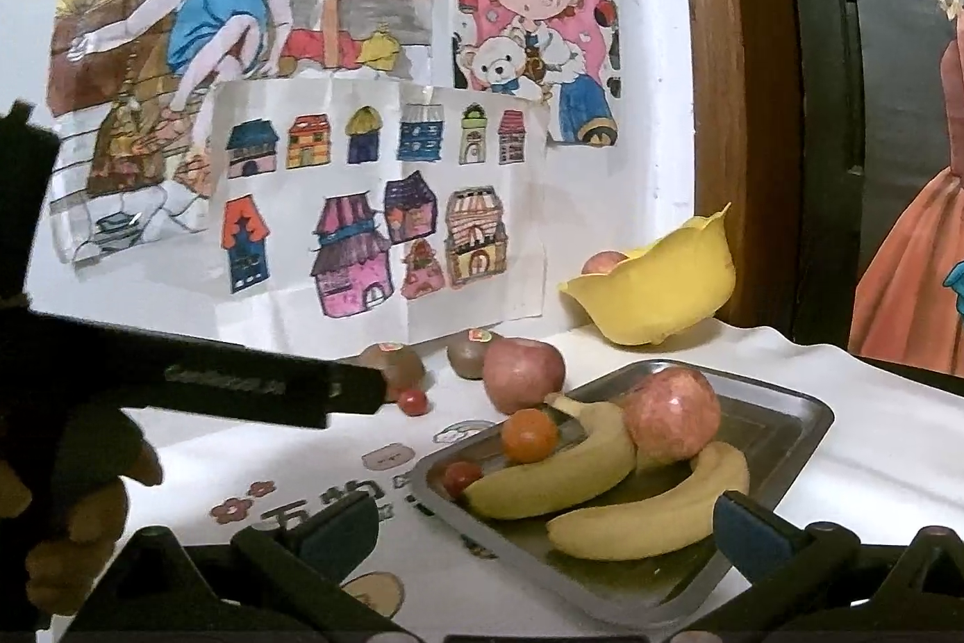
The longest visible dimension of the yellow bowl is 17 centimeters.
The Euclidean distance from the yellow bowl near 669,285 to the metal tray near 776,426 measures 18 centimeters.
